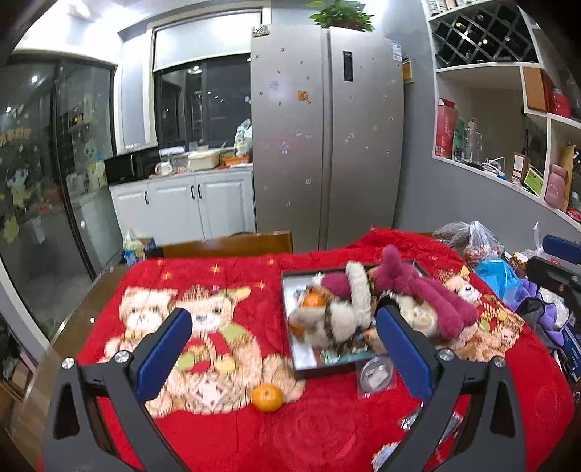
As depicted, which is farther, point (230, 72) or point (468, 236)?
point (230, 72)

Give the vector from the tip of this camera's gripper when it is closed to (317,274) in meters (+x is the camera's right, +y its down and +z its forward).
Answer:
(0.062, 0.025, 0.289)

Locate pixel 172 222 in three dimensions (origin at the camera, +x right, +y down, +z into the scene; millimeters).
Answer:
(-954, -174, 1723)

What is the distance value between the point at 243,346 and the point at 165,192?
1662 millimetres

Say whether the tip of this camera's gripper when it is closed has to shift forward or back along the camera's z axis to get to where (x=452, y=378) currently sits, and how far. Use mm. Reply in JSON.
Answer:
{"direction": "back", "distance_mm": 81}

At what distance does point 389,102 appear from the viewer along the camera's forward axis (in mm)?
1014

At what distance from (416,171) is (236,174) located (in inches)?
49.12

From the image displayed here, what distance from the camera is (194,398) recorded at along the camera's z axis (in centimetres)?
23.6

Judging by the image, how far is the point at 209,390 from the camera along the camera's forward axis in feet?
0.822

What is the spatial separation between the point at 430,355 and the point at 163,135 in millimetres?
2427

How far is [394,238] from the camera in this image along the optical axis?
1.869ft

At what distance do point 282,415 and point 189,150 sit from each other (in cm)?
213.9

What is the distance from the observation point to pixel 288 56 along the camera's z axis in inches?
34.76

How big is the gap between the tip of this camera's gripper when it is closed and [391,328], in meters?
0.064

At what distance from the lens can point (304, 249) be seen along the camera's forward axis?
146.6cm

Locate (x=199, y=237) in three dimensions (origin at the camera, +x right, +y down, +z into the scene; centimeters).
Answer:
(-73.4, -4.5, 182.2)

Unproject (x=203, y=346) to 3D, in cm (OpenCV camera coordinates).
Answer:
(-13.1, 16.8, 31.7)

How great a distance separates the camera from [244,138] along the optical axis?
1.583m

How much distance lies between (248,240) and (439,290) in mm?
509

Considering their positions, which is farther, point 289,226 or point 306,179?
point 289,226

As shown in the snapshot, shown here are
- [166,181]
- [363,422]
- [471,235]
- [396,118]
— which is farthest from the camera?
[166,181]

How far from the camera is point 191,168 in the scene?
1635mm

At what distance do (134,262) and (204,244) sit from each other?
145.3cm

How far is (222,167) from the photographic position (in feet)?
5.444

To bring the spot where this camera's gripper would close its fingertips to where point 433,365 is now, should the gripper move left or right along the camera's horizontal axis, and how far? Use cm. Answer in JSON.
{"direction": "right", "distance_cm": 5.5}

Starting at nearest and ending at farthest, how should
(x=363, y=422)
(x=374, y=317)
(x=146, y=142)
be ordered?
(x=363, y=422)
(x=374, y=317)
(x=146, y=142)

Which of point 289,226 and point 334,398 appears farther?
point 289,226
